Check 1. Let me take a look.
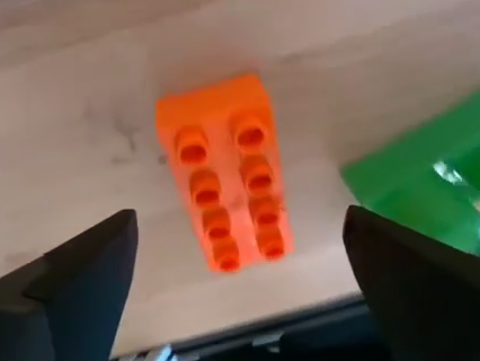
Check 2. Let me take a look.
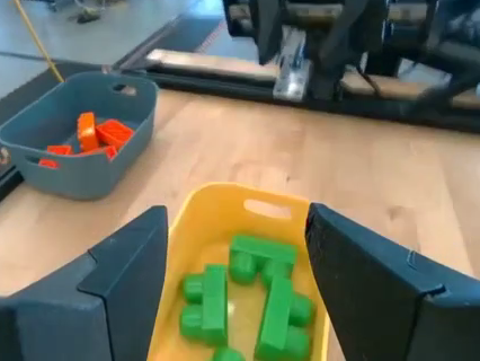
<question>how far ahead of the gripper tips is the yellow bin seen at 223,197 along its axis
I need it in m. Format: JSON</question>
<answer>{"result_m": 0.232}</answer>
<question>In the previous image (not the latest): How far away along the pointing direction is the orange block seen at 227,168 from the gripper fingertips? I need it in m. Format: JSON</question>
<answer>{"result_m": 0.020}</answer>
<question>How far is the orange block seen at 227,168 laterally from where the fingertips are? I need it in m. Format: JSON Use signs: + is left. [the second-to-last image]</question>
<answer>{"left_m": 0.002}</answer>
